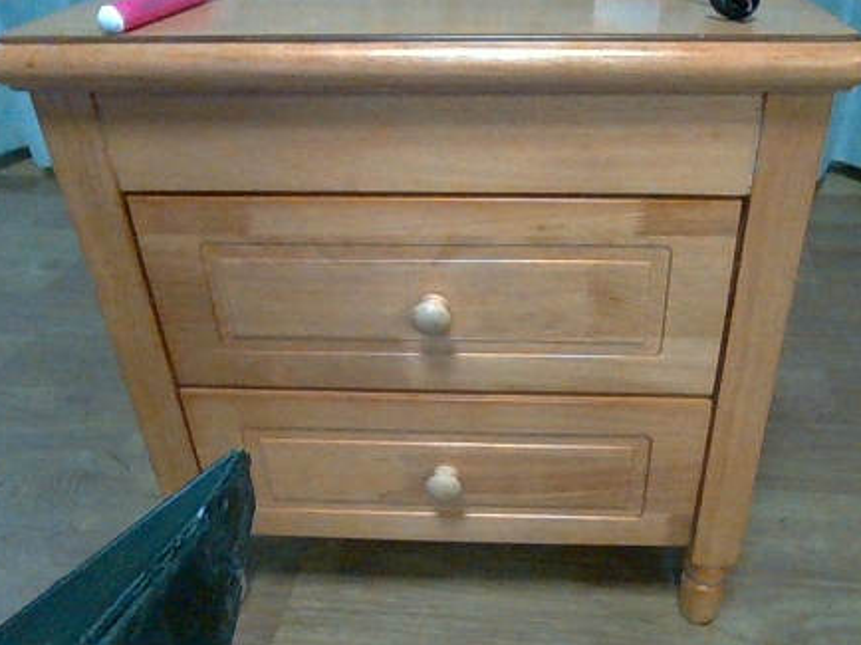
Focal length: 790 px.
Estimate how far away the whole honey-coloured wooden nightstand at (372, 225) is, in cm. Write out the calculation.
Actual size ≈ 45.7 cm
Opposite edges: (54, 160), (787, 311)
Size in pixels = √((787 - 54)² + (311 - 160)²) = 748 px
Distance = focal length · actual size / size in pixels = 790 · 45.7 / 748 = 48.3 cm
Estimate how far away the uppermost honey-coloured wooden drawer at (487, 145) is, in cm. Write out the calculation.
Actual size ≈ 37.5 cm
Opposite edges: (107, 144), (754, 146)
Size in pixels = √((754 - 107)² + (146 - 144)²) = 647 px
Distance = focal length · actual size / size in pixels = 790 · 37.5 / 647 = 45.8 cm
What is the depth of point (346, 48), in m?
0.42
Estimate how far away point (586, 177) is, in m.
0.46
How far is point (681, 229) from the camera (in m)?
0.47
